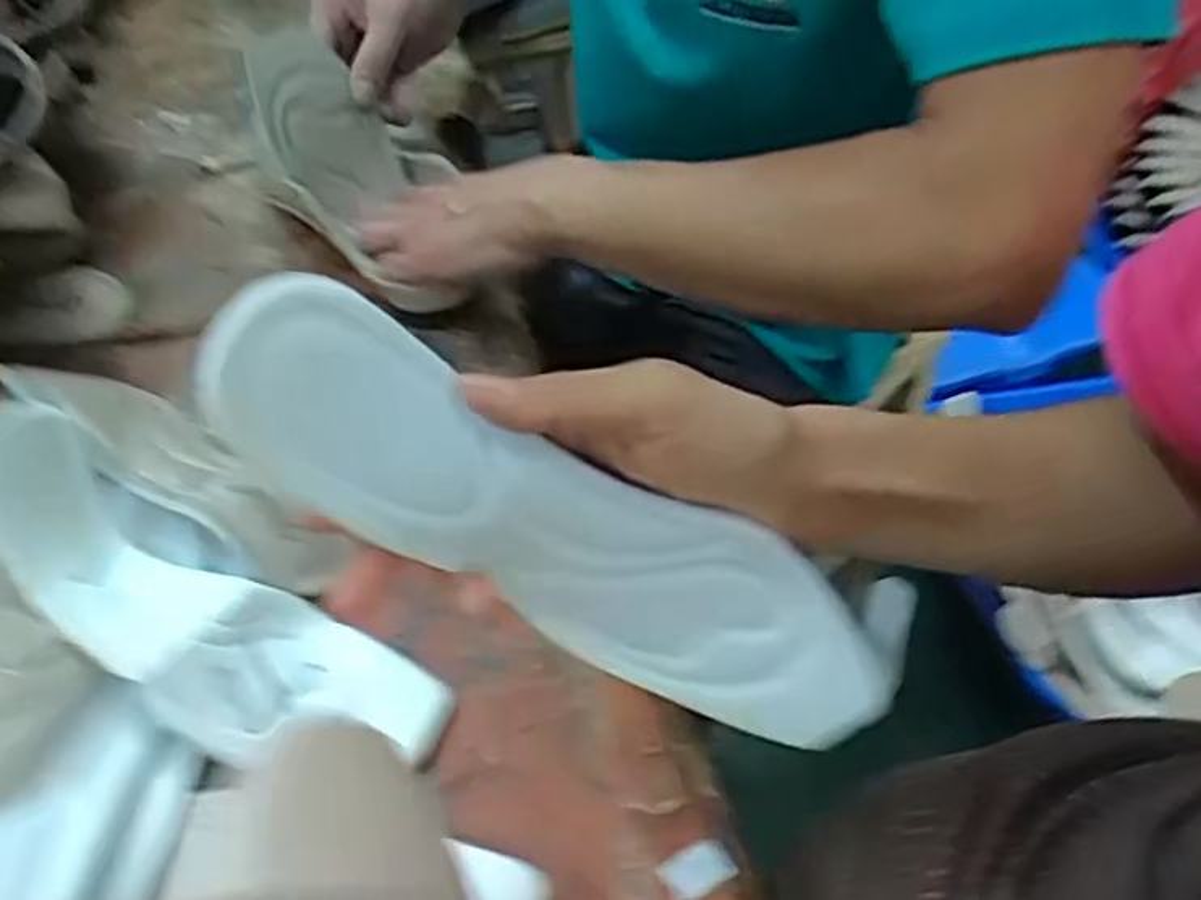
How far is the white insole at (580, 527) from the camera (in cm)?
30.3
